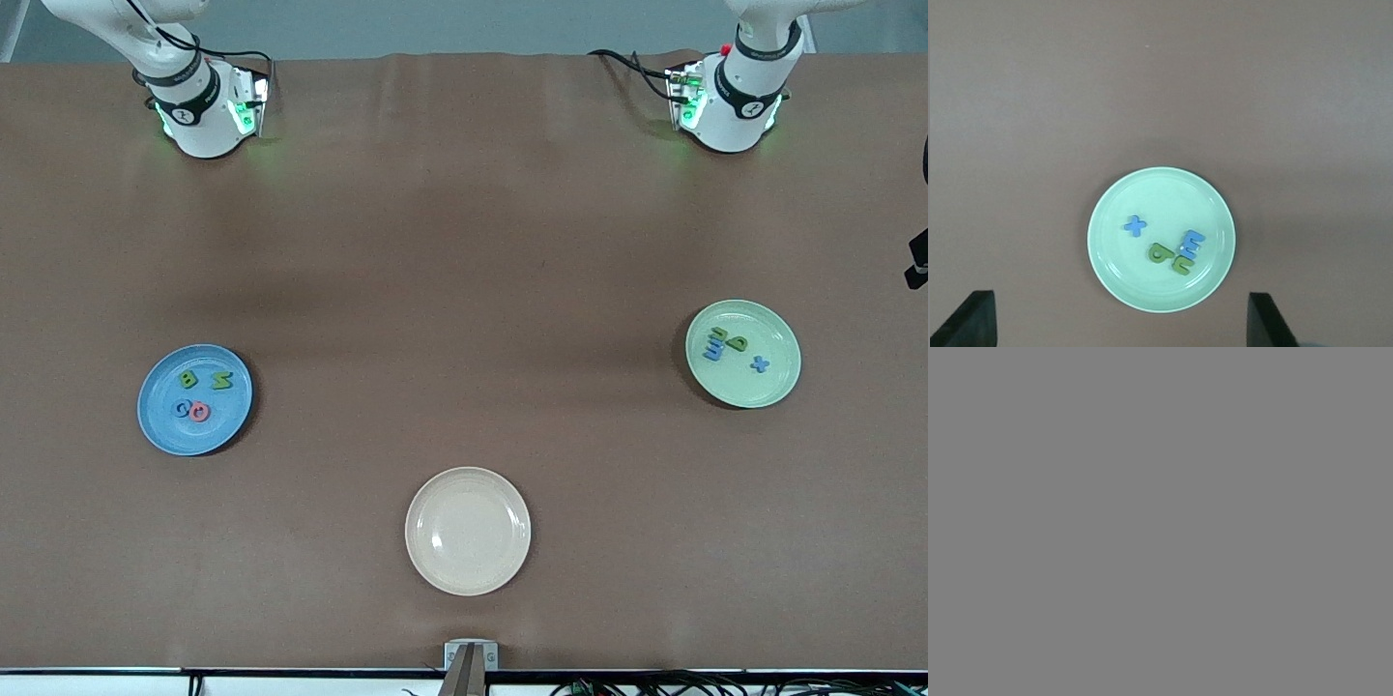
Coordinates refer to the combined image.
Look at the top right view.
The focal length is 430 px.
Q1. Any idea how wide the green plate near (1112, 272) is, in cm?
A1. 20.0 centimetres

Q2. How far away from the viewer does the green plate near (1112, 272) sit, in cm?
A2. 59.7 centimetres

